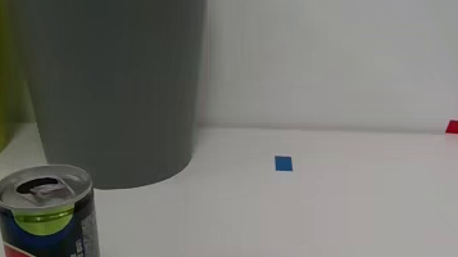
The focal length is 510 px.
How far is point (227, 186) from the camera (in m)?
0.505
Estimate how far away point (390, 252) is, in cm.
41.1
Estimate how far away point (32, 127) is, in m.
0.630
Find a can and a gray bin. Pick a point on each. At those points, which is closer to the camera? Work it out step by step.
Can: pixel (48, 230), depth ≈ 26.4 cm
Gray bin: pixel (110, 58), depth ≈ 42.7 cm
Compare the depths: 26.4 < 42.7
Answer: can
